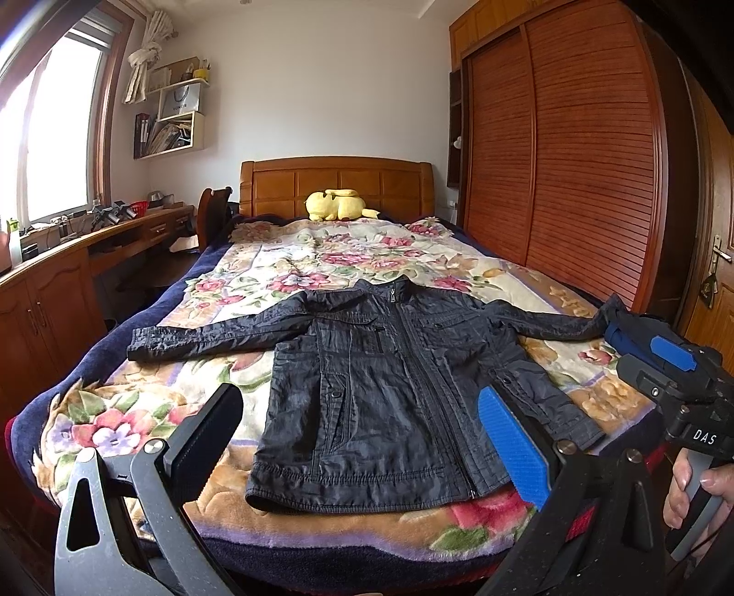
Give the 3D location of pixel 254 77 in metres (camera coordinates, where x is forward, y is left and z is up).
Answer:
(1.445, 0.780, 1.706)

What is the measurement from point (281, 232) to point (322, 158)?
68.2 centimetres

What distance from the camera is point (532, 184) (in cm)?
103.1

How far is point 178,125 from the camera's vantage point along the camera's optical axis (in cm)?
136.1

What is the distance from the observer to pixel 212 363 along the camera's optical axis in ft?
1.591

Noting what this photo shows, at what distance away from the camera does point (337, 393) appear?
1.348 feet

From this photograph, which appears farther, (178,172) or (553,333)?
(178,172)

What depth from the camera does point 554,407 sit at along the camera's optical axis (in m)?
0.352

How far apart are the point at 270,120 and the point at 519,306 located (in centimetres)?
197.0

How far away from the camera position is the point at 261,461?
260mm

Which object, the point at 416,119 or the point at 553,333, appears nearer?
the point at 553,333

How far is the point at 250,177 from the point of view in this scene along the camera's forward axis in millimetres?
1734

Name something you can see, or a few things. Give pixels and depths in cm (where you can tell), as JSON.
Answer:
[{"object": "wooden headboard", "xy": [337, 181], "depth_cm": 183.9}, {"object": "yellow plush toy", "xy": [339, 204], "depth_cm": 167.1}, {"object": "wardrobe", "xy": [564, 151], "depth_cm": 77.3}, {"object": "desk", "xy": [69, 247]}, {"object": "black zip-up jacket", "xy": [380, 390], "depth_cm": 41.5}]

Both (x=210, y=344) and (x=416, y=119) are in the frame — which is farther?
(x=416, y=119)

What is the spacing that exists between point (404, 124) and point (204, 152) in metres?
1.522

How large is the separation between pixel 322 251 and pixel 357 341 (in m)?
0.815

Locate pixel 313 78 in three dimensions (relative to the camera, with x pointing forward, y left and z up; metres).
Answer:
(1.530, 0.348, 1.689)

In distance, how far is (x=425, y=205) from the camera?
1.978m
